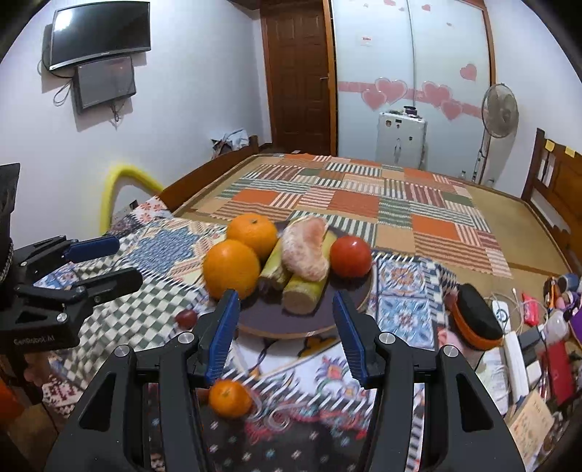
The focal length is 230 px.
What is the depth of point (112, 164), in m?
0.991
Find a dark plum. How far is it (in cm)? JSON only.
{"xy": [186, 317], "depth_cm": 21.8}
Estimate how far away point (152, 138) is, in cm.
123.0
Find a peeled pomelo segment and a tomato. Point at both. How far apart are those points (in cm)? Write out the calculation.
Peeled pomelo segment: at (305, 250), depth ≈ 22.1 cm
Tomato: at (351, 256), depth ≈ 22.8 cm
Offset in the image plane ≈ 5.0 cm
Depth offset = 22.8 − 22.1 = 0.7 cm
Total distance = √(offset in the image plane² + depth offset²) = √(5.0² + 0.7²) = 5.0 cm
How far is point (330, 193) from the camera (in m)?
0.865
